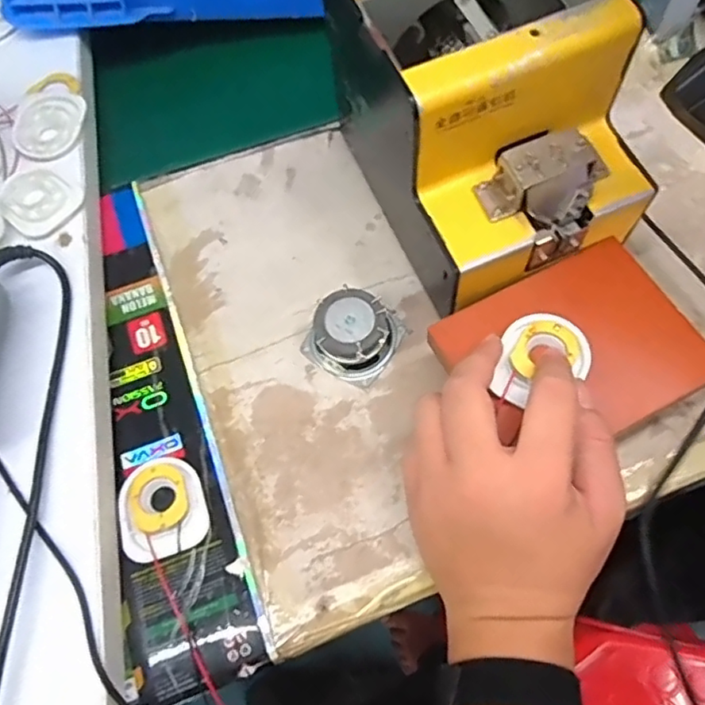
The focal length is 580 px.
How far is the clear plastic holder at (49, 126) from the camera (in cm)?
42.5
